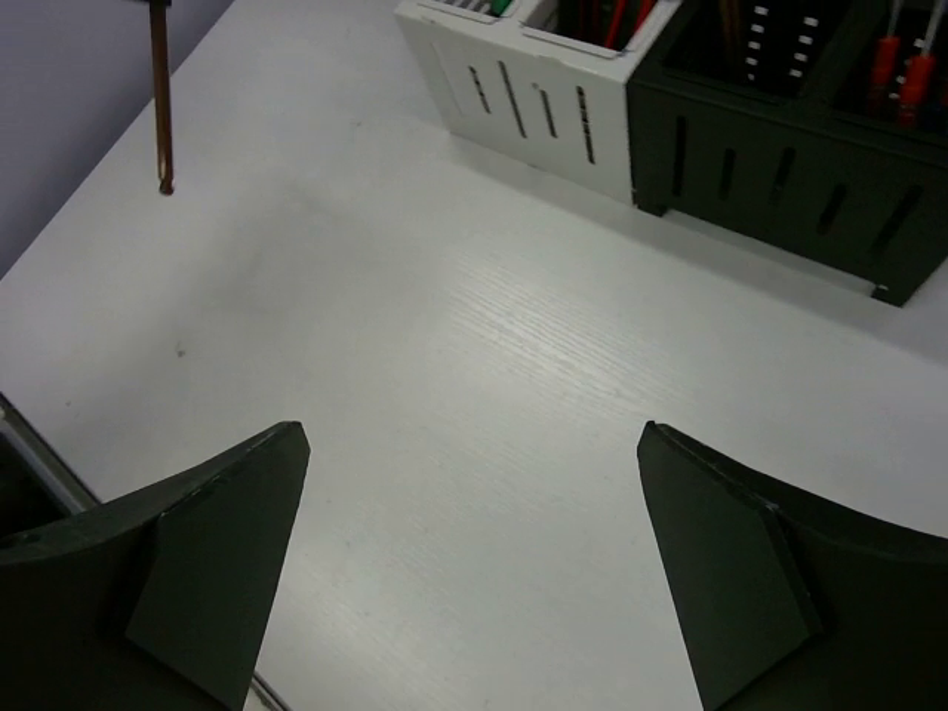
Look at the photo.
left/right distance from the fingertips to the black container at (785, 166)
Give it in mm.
177 right

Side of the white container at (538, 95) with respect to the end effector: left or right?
right

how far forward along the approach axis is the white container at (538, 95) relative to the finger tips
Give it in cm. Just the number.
31.2

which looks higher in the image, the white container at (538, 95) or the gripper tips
The white container at (538, 95).

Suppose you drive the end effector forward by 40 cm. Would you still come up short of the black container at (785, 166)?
No.

